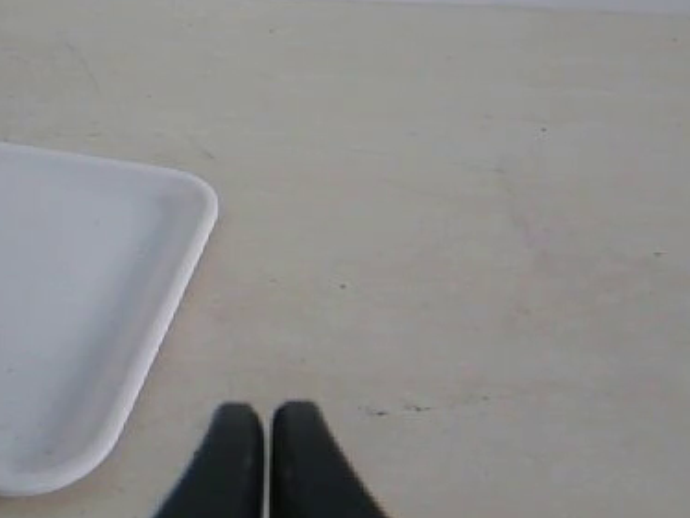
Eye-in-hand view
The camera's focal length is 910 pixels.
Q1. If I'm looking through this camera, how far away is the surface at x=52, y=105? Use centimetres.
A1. 50.7 centimetres

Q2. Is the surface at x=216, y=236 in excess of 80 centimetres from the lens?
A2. No

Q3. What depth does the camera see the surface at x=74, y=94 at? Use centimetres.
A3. 51.8 centimetres

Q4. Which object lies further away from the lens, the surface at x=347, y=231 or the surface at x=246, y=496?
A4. The surface at x=347, y=231

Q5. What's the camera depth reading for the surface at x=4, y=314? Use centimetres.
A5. 37.0 centimetres

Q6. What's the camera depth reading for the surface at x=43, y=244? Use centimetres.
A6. 40.7 centimetres

